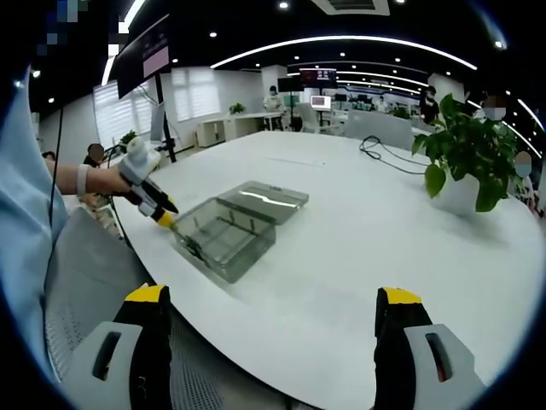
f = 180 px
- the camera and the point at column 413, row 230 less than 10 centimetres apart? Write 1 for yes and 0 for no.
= 0
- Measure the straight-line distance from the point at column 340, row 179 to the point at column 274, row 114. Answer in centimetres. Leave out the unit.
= 347.6
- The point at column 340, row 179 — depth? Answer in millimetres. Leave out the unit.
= 492
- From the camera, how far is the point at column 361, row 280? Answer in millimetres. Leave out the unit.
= 217
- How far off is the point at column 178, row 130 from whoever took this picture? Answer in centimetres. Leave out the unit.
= 405.0
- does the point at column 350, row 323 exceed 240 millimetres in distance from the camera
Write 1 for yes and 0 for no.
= 0
